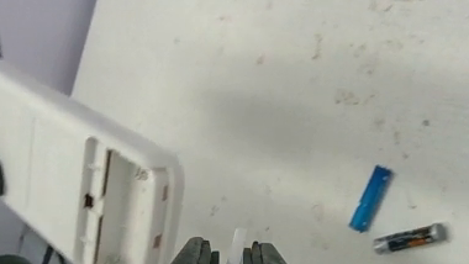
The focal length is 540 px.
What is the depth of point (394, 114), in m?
0.334
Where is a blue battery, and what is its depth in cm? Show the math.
Pixel: (369, 202)
Opposite edges: (357, 229), (385, 168)
Span in pixels = sqrt((385 - 357)**2 + (229 - 168)**2) = 67 px
True span ~ 4.2 cm
Distance from the camera = focal length * true span / span in pixels = 540 * 4.2 / 67 = 33.9 cm
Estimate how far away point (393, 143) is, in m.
0.332
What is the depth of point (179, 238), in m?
0.486
